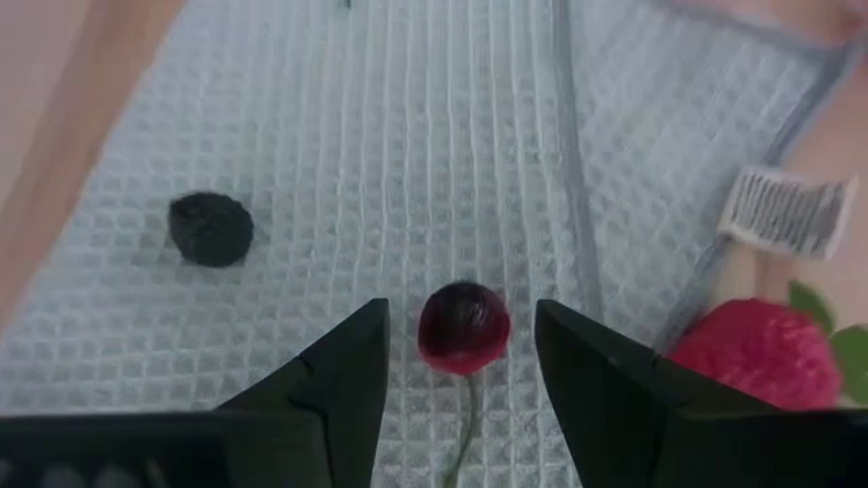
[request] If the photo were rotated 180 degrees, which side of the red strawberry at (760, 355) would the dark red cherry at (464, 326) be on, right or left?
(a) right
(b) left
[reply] a
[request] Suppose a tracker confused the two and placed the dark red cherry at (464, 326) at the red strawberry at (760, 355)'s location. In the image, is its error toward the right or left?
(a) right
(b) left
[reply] a
